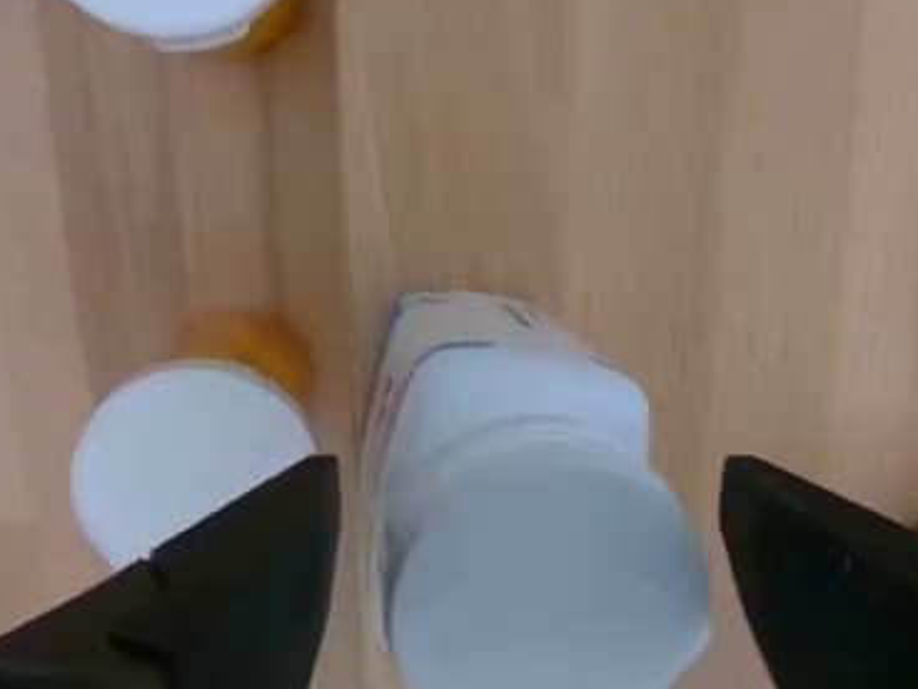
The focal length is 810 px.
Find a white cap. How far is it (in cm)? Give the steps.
Location: (195, 433)
Endpoints: (74, 506), (272, 385)
Size in the image = sqrt((272 - 74)^2 + (506 - 385)^2) = 232 px
Physical size ≈ 4.2 cm
Depth = focal length * physical size / size in the image = 810 * 4.2 / 232 = 14.7 cm
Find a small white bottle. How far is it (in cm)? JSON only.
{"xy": [537, 552], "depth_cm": 9.3}
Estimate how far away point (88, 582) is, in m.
0.22
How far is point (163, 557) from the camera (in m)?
0.07
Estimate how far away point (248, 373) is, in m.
0.15
